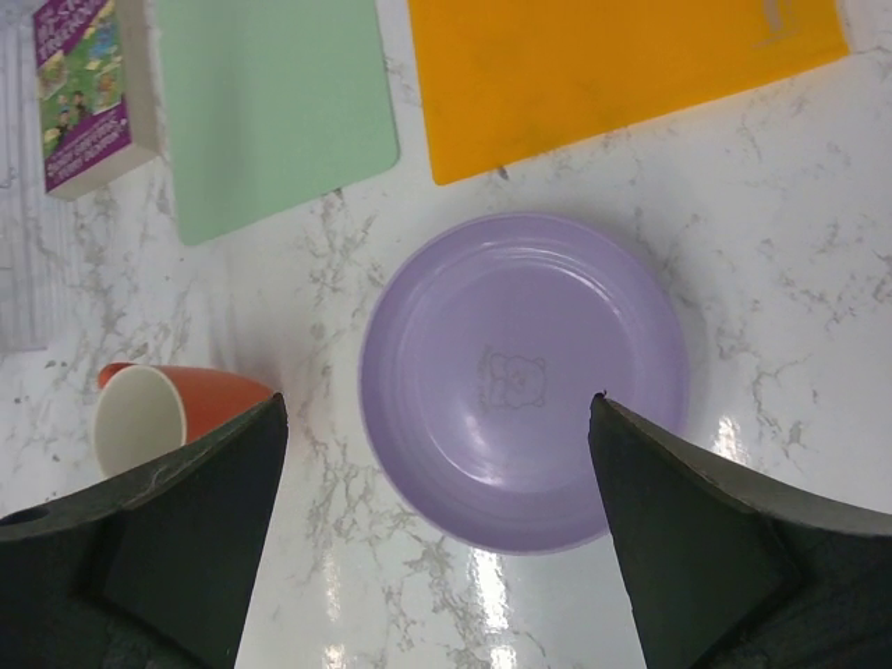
[INFO] the mug horizontal offset from tool tip: 195 mm to the left
[INFO] axial distance tip to the lavender plate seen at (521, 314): 150 mm
[INFO] L/R offset from the gripper to the lavender plate: 52 mm to the right
